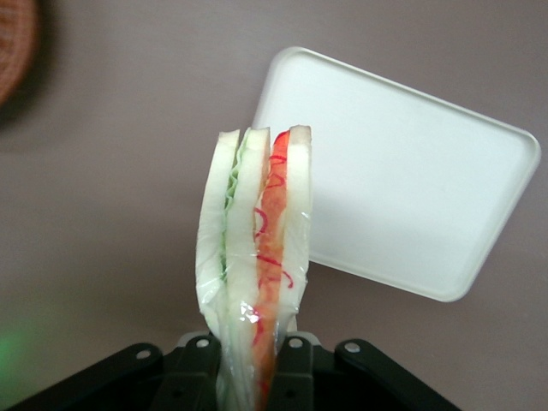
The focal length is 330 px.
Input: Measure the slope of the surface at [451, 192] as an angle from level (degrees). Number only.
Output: 0
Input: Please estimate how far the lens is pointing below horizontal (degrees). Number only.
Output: 75
